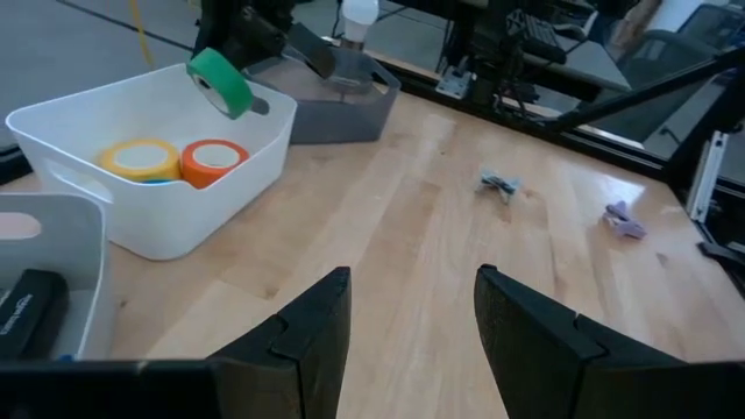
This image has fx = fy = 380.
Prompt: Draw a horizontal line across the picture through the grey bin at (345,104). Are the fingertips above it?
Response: No

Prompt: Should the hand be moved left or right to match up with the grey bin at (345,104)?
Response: Left

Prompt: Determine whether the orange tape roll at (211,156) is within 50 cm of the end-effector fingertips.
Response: Yes

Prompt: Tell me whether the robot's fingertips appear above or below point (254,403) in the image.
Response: Above

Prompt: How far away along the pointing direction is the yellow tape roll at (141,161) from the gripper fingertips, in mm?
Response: 228 mm

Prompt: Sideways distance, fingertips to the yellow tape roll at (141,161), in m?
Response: Left by 0.218 m

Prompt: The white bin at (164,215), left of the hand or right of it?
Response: Left

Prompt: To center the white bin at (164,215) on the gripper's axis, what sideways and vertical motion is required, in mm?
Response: Left by 160 mm / down by 37 mm

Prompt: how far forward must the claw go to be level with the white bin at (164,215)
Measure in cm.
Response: 15.2 cm

